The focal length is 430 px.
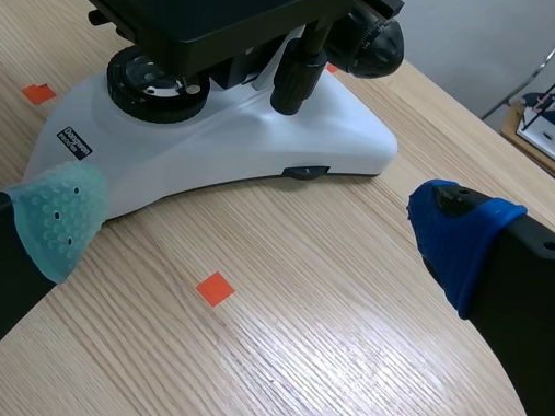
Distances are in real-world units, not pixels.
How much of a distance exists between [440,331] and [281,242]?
0.143 m

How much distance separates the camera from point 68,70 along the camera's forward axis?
36.5cm

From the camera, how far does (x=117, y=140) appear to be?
0.871 ft

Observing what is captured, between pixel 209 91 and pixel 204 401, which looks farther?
pixel 209 91

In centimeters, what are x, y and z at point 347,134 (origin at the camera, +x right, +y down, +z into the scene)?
(5.9, -6.2, 35.5)

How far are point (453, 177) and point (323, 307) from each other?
21.8 centimetres

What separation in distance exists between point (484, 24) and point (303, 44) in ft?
3.850

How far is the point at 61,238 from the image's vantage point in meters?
0.098

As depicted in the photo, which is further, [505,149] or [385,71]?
[505,149]

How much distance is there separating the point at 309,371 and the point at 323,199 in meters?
0.143

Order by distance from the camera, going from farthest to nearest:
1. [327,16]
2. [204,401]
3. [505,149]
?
[505,149] > [204,401] > [327,16]

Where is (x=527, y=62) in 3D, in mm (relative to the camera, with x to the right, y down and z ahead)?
(731, -424, 1201)

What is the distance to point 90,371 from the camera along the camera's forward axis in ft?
0.831

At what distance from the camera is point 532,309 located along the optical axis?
79 mm

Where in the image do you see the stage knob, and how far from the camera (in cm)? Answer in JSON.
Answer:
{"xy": [293, 88], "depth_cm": 26.8}

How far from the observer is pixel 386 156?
373 millimetres

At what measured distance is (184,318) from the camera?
28.5cm

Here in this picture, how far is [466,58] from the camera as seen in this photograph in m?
1.266
